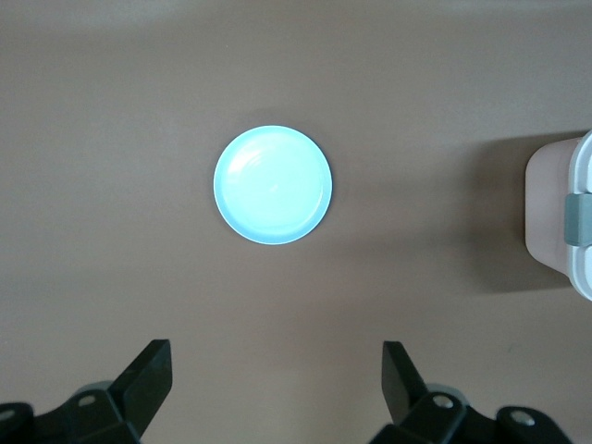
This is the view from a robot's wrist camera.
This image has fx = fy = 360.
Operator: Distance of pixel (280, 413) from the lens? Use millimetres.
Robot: It's about 642 mm away.
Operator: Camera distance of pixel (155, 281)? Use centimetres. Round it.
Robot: Roughly 61 cm from the viewpoint.
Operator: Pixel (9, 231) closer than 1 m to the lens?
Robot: Yes
